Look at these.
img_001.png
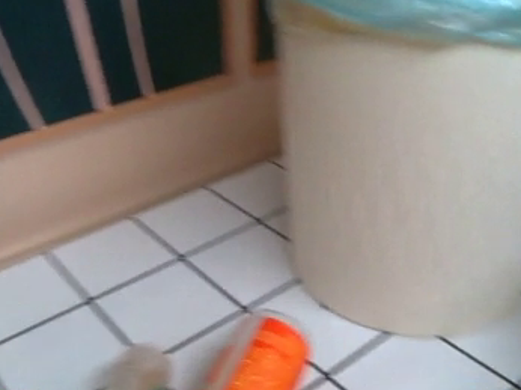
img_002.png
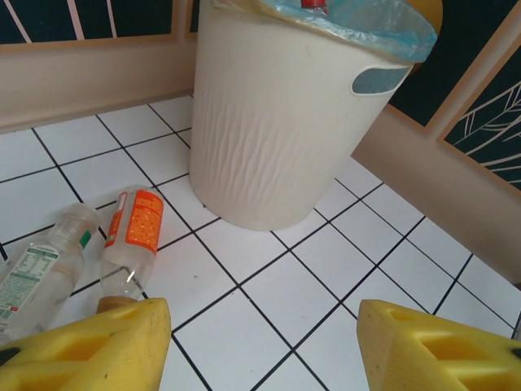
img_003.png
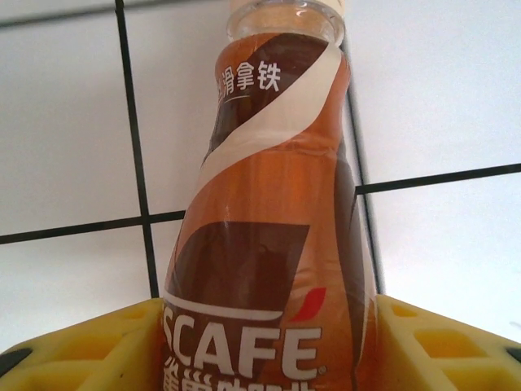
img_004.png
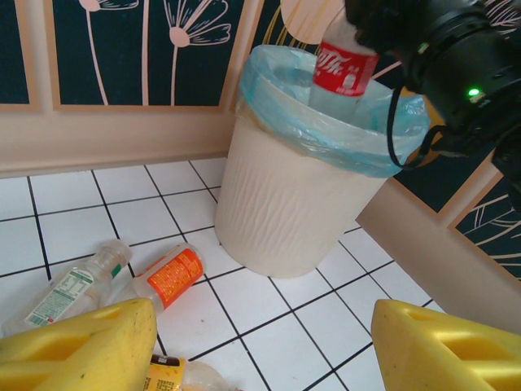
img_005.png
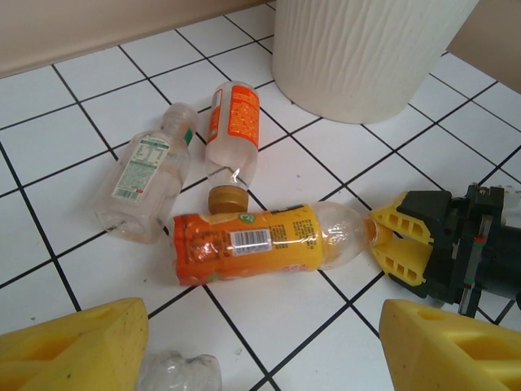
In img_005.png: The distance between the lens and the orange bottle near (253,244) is 0.27m.
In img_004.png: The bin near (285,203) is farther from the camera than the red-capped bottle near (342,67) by 0.12m.
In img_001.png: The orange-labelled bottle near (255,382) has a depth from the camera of 0.37m.
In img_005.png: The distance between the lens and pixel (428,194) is 0.28m.
